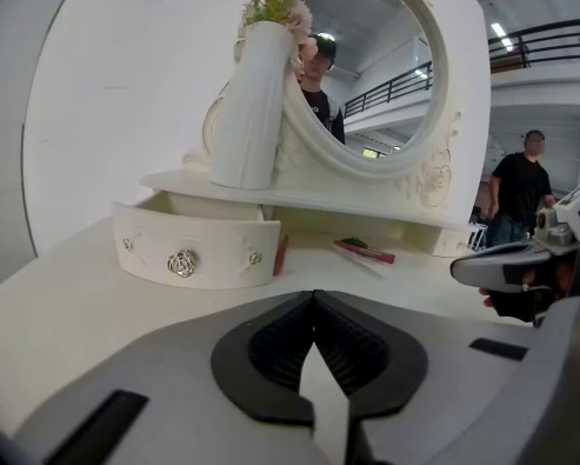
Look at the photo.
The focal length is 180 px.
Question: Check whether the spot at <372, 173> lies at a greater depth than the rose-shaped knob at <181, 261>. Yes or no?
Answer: yes

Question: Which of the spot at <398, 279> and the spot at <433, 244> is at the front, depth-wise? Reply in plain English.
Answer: The spot at <398, 279> is nearer.

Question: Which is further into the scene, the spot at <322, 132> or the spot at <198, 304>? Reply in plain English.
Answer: It would be the spot at <322, 132>.

